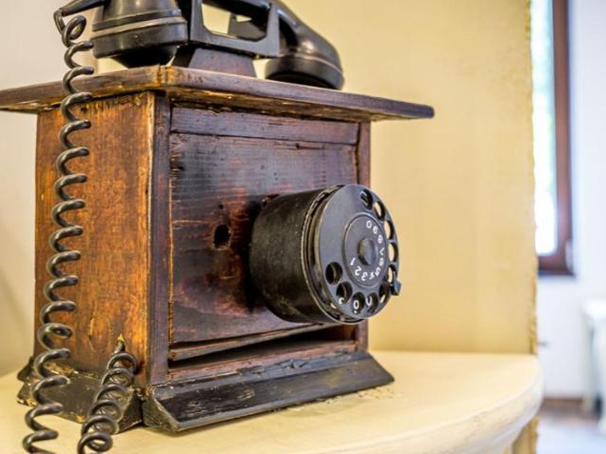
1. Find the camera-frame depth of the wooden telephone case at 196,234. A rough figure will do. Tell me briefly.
Estimated at 28 inches.
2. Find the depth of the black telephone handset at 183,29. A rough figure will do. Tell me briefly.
Estimated at 28 inches.
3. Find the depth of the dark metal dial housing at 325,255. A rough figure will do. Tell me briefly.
Estimated at 28 inches.
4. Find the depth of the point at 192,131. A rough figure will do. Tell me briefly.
Estimated at 28 inches.
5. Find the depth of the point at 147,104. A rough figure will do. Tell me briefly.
Estimated at 27 inches.
